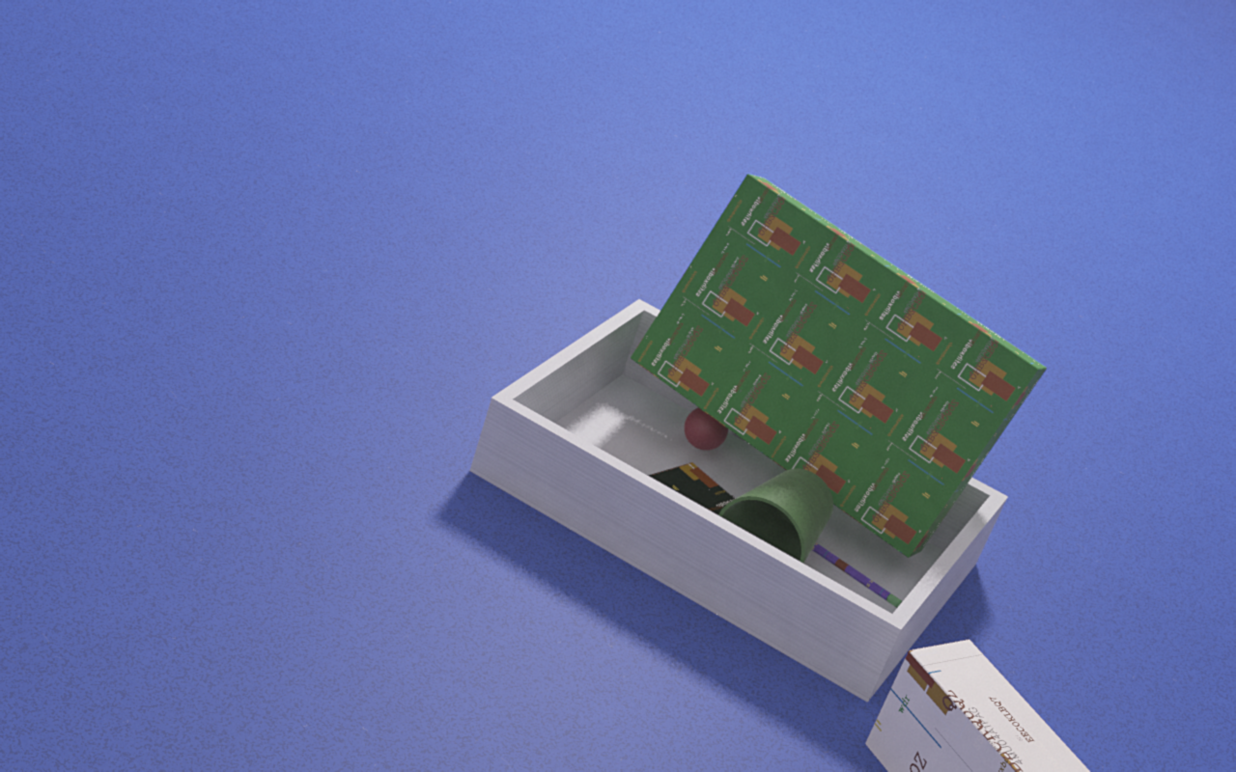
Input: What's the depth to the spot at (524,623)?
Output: approximately 152 centimetres
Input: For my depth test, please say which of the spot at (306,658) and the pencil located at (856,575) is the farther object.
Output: the pencil located at (856,575)
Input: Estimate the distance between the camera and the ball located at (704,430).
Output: approximately 177 centimetres
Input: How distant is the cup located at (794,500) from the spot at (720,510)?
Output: approximately 7 centimetres
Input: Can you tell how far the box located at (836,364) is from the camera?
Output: approximately 170 centimetres
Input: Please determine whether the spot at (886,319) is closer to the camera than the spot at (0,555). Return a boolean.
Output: false
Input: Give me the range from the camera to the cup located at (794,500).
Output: approximately 163 centimetres
